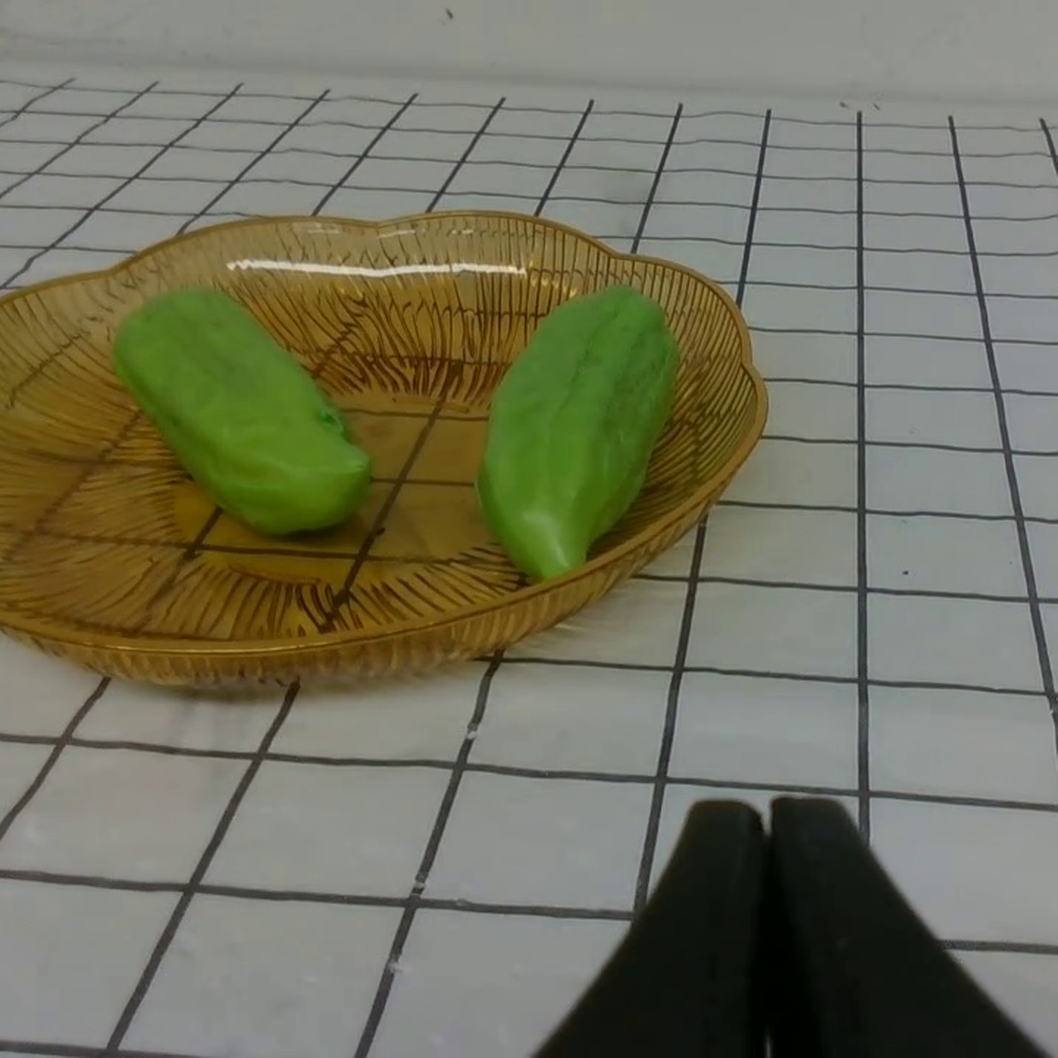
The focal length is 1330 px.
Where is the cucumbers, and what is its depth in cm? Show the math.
Position in the image: (241, 407)
Edge pixels: (181, 461), (302, 366)
Apparent size = sqrt((302 - 181)**2 + (461 - 366)**2) = 154 px
Physical size ~ 4.5 cm
Distance from the camera = focal length * physical size / apparent size = 1330 * 4.5 / 154 = 38.9 cm
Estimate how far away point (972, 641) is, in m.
0.36
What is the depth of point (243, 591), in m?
0.37
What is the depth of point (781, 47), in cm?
71.9
